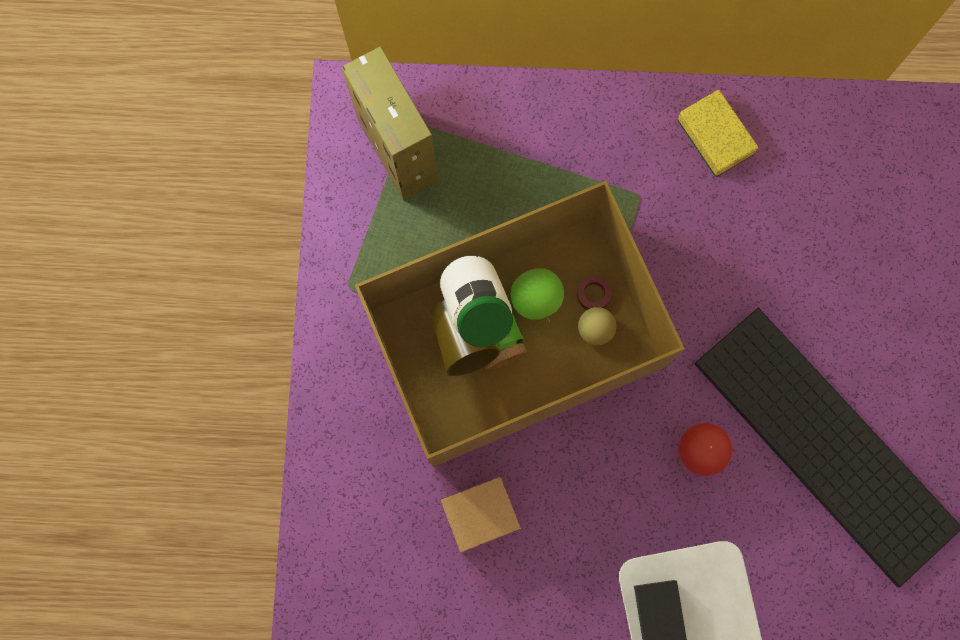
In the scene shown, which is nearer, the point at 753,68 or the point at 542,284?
the point at 542,284

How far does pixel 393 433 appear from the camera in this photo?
68.61 inches

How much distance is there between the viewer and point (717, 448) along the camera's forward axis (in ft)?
5.462

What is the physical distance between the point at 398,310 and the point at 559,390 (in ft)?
0.893

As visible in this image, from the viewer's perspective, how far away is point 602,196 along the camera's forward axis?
167.9 centimetres

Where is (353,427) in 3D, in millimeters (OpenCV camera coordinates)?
(-189, 161, 1745)

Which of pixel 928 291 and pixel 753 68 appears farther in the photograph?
pixel 753 68

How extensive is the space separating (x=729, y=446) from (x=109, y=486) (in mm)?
1554

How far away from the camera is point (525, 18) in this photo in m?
2.155

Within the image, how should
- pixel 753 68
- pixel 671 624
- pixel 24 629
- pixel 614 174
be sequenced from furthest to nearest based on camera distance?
pixel 24 629 > pixel 753 68 > pixel 614 174 > pixel 671 624

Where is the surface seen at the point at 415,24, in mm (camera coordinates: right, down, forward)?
(-122, -557, 2200)

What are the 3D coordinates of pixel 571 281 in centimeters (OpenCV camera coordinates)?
(14.0, -5.9, 177.9)

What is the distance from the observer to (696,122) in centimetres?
179.5

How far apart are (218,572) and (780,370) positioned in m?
1.436

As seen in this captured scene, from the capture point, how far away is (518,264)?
1.784 meters

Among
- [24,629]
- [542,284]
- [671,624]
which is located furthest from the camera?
[24,629]

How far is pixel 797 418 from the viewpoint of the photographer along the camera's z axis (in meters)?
1.728

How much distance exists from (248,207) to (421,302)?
1.120 m

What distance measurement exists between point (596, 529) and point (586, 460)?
10.2 centimetres

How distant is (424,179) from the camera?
1765mm

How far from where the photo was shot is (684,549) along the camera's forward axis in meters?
1.556

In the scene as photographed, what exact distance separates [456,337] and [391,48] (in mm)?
891
